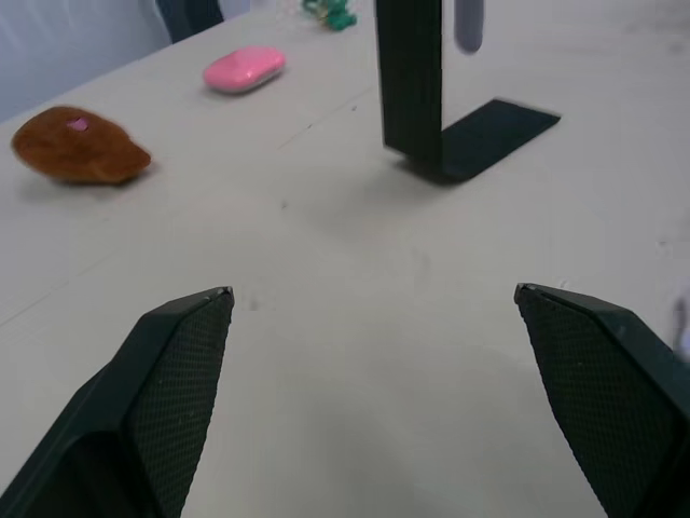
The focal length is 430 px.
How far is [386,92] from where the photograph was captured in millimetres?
245

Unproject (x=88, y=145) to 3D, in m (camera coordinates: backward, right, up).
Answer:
(-0.333, -0.197, 0.088)

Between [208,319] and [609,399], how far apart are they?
0.245 feet

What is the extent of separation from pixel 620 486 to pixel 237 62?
0.473 m

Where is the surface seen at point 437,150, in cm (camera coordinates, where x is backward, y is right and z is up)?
(-23.9, 5.8, 6.1)

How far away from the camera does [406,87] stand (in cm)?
23.2

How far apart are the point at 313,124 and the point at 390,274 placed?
0.191 meters

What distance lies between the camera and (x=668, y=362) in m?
0.062

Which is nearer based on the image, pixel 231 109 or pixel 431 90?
pixel 431 90

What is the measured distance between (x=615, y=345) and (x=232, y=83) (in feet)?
1.412

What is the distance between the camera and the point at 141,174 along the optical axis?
0.354 m

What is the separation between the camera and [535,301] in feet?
0.307

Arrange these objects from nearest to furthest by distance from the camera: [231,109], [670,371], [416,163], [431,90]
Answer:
[670,371] < [431,90] < [416,163] < [231,109]

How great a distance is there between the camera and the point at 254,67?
0.428 metres

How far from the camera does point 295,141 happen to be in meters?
0.341

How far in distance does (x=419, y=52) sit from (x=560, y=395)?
0.186 m

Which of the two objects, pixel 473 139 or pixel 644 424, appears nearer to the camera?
pixel 644 424

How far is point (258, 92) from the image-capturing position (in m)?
0.430

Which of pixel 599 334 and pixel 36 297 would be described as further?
pixel 36 297

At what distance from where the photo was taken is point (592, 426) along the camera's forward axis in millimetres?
73

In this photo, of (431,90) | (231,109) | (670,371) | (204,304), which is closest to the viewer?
(670,371)

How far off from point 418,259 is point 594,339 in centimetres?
15.1

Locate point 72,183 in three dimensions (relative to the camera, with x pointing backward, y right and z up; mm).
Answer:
(-362, -228, 63)
